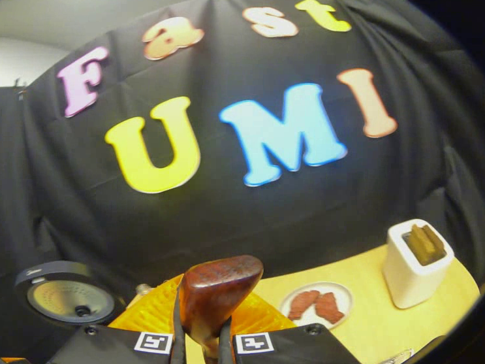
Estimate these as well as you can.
What's the camera's distance to the spoon at (212, 291) (inches)? Digits only.
2.7
What's the camera's distance to the plate at (316, 304) (inches)? Digits only.
18.7
What's the camera's distance to pixel (353, 241) (inches)? Digits only.
29.9
What's the camera's distance to pixel (347, 307) (inches)? Digits only.
16.6
